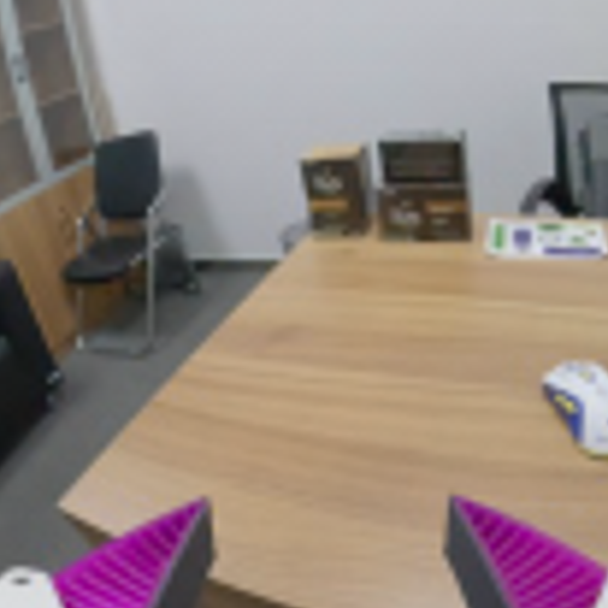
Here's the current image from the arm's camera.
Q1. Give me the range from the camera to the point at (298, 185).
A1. approximately 225.6 cm

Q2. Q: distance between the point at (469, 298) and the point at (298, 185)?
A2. approximately 170.5 cm

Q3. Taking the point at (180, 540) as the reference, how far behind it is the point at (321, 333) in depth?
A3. approximately 51.5 cm

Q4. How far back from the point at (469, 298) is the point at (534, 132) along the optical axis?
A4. approximately 109.6 cm

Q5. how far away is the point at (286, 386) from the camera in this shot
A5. approximately 55.9 cm

